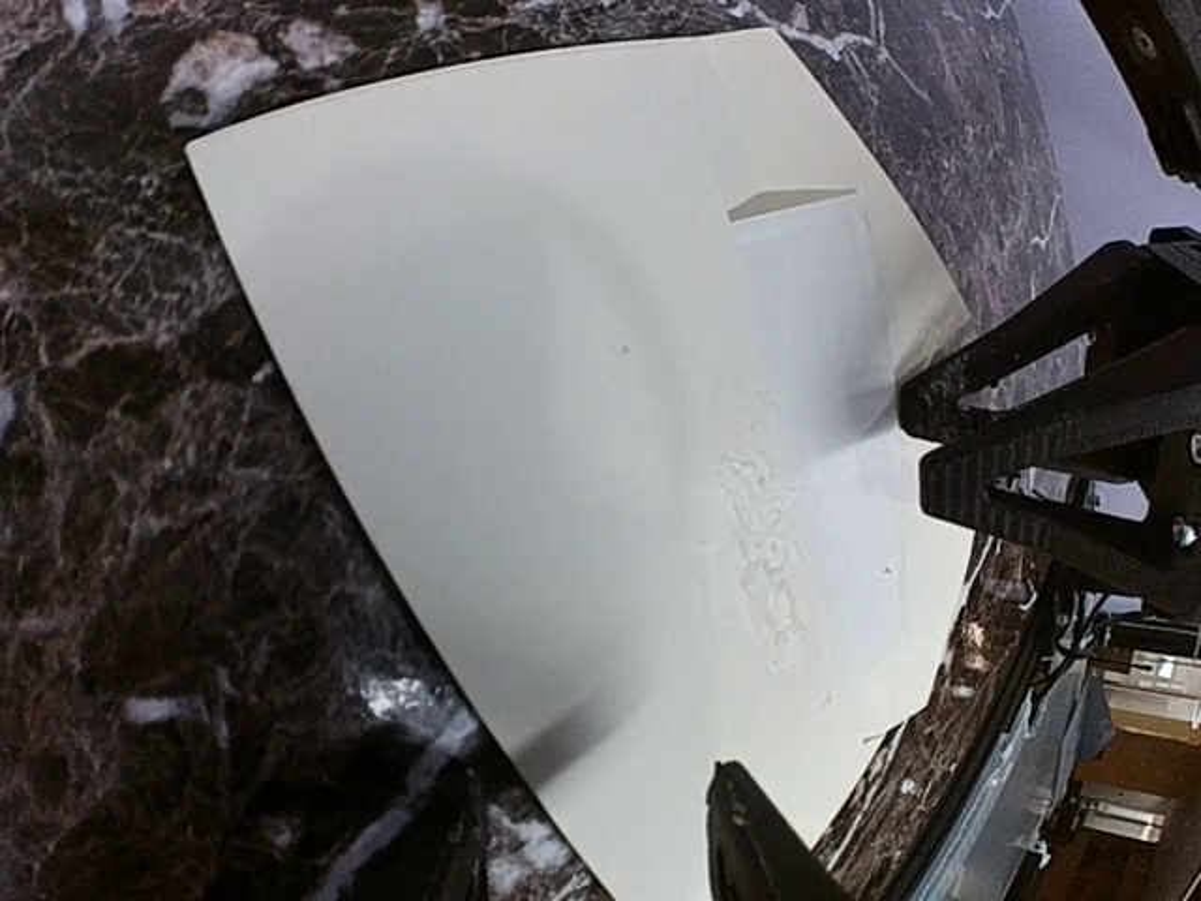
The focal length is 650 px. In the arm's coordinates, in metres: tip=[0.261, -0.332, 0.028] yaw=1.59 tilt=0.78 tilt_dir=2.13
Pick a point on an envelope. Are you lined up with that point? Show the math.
Envelope: at (593, 305)
Where the gripper would land if lowered straight down: (548, 762)
Offset right in the image ≈ 0.012 m
Offset up in the image ≈ 0.079 m
Image right, in the arm's axes = (cos(yaw), sin(yaw)) = (cos(1.59), sin(1.59)) = (-0.019, 1.000)
Image up, in the arm's axes = (-sin(yaw), cos(yaw)) = (-1.000, -0.019)
Move = offset right × image right + offset up × image up = 0.012 × (-0.019, 1.000) + 0.079 × (-1.000, -0.019) = (-0.079, 0.010) m
Goal = tip + move = (0.261, -0.332) + (-0.079, 0.010) = (0.182, -0.322) m
Length of the move = √((-0.079)² + 0.010²) = 0.080 m
Lined up (within 0.02 m)? 0.080 ≥ 0.02, so no
